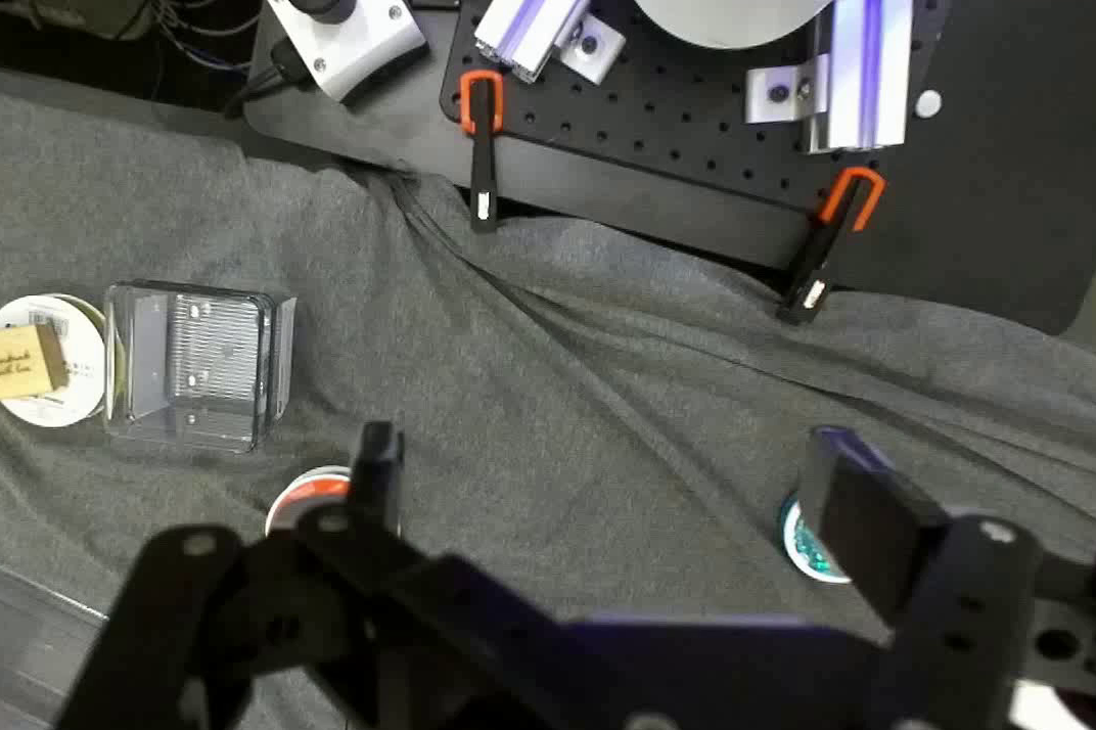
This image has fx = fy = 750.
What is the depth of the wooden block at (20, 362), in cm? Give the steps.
Real span ≈ 5.4 cm
Endpoints: (10, 324), (30, 397)
Apparent span = √((30 - 10)² + (397 - 324)²) = 76 px
Distance from the camera = focal length × real span / apparent span = 750 × 5.4 / 76 = 53.3 cm
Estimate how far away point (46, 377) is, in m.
0.542
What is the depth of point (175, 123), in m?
0.566
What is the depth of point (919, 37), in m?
0.477
